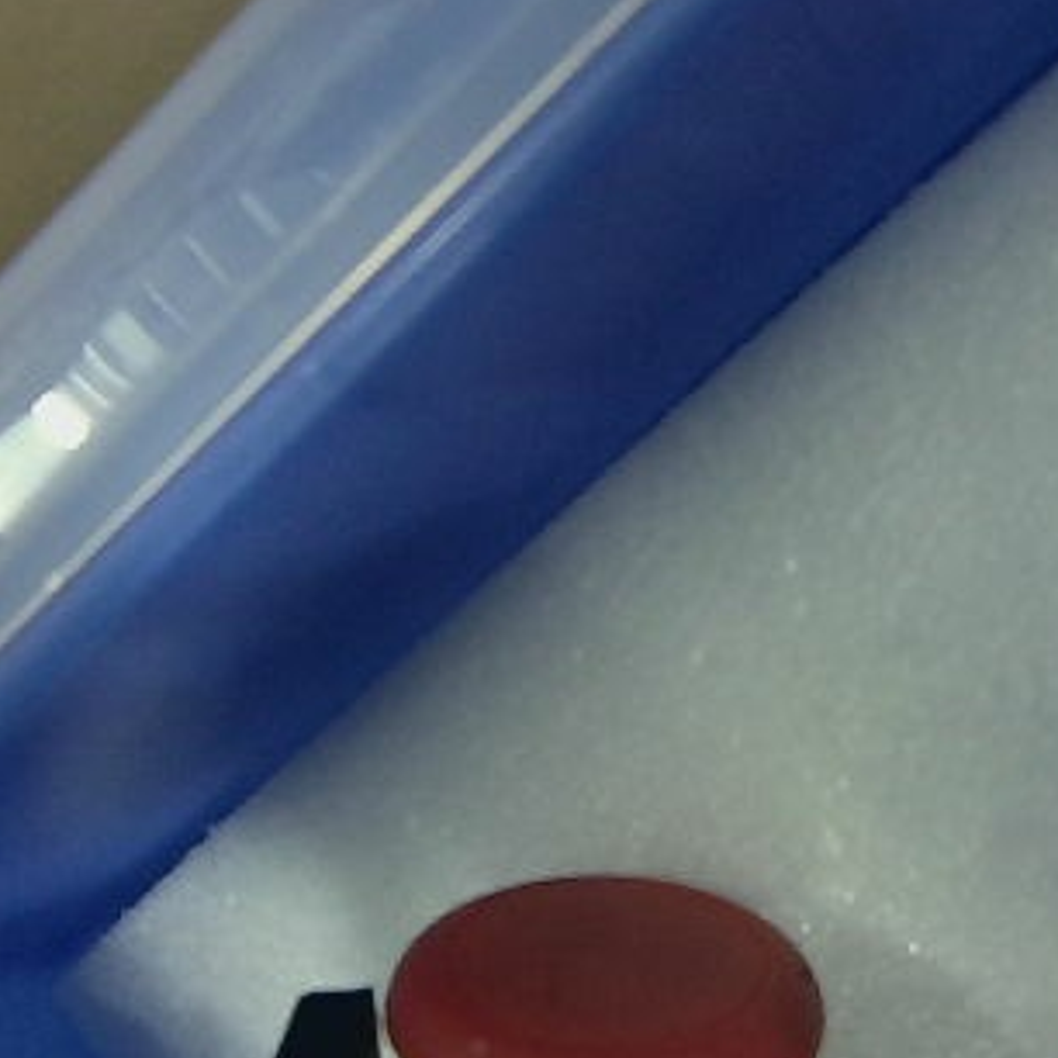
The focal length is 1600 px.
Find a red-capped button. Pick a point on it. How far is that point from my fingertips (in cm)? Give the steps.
Where the fingertips would meet: pixel (738, 1056), depth: about 16.0 cm
Red-capped button: pixel (599, 1021), depth: about 14.1 cm
Ahead = object depth - fingertip depth = 14.1 - 16.0 = -1.9 cm
Right of the fingertips: about -1.4 cm
Down from the fingertips: about -1.0 cm
Total distance = sqrt(ahead^2 + right^2 + down^2) = sqrt((-1.9)^2 + (-1.4)^2 + (-1.0)^2) = 2.6 cm
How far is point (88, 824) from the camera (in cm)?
15.6
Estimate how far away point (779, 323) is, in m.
0.157
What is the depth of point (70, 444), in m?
0.129
